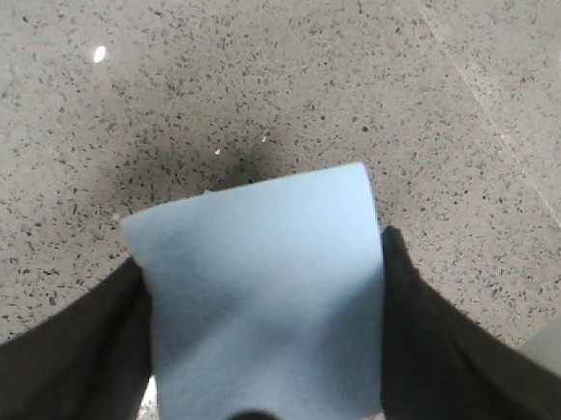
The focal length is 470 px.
Is the spot at (385, 322) farther from the camera than the spot at (525, 269), or is it the other way around?
=> spot at (525, 269)
How much distance separates the camera from the spot at (426, 298), in cm? Leave out the unit.
=> 9.3
In this picture, how far from the camera is the spot at (424, 21), in cm? Leave out the unit.
=> 25.3
How far is the spot at (314, 36) from me, looking through this camera, in cm? Leave out the unit.
=> 24.4
Quick one: depth of the spot at (334, 362), in cm? Leave out the unit.
=> 11.1
